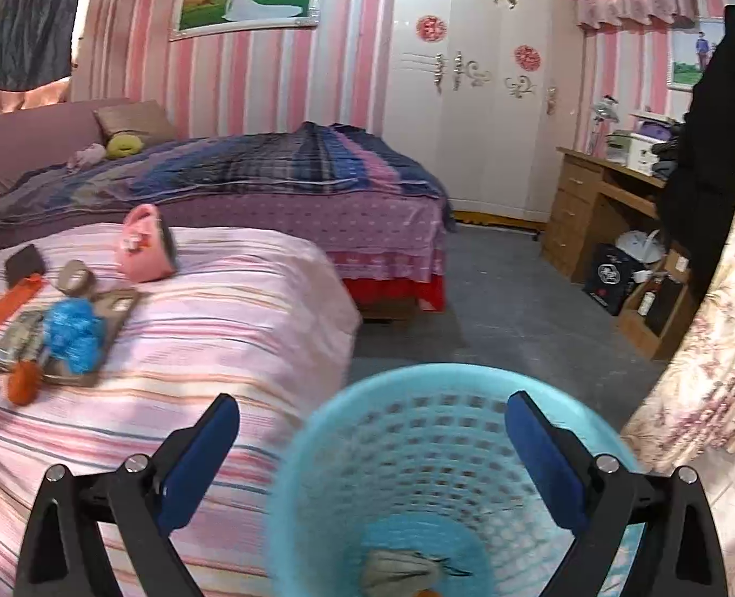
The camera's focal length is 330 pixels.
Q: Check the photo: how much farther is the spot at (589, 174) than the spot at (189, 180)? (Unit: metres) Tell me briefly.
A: Around 0.59 meters, I think.
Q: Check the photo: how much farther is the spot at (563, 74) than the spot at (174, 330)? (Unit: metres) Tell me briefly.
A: Around 1.56 meters, I think.
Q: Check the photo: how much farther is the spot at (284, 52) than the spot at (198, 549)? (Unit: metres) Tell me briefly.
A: Around 2.02 meters, I think.
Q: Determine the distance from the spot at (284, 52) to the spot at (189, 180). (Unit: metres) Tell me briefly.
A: 2.12 meters or so.
